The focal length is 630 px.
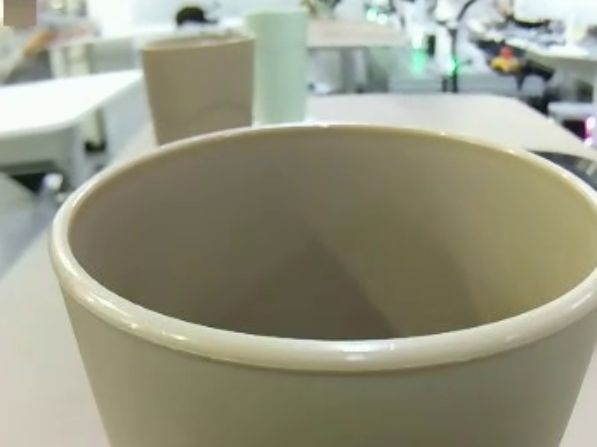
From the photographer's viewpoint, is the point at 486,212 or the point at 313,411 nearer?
the point at 313,411

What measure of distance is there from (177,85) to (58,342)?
0.190 metres

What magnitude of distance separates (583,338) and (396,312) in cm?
6.3

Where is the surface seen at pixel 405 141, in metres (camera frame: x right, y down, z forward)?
(0.020, -0.015, 0.116)

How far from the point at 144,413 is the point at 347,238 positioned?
6.6 cm

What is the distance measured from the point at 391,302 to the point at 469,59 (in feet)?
7.507

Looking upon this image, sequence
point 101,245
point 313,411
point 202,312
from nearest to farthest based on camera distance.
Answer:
point 313,411
point 101,245
point 202,312

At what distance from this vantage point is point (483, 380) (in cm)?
6.0

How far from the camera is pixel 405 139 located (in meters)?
0.116

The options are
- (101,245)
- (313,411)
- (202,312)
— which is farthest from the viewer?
(202,312)

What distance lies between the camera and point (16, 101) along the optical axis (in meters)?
1.337

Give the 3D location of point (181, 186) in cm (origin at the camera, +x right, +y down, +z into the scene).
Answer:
(-2.1, -0.7, 11.2)

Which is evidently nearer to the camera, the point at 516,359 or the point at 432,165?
the point at 516,359

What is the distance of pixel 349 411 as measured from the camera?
59 millimetres

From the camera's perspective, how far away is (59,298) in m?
0.424

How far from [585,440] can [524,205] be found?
0.221 metres

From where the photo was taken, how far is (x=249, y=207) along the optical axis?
12.0cm

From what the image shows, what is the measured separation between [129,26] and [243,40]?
3.499m

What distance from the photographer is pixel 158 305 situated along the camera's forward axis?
11.1 centimetres

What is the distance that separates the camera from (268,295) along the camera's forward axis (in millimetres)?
127

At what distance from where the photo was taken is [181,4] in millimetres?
4677

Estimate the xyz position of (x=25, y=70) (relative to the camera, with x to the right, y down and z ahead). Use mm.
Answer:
(-1479, -867, 3187)

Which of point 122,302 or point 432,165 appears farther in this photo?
point 432,165
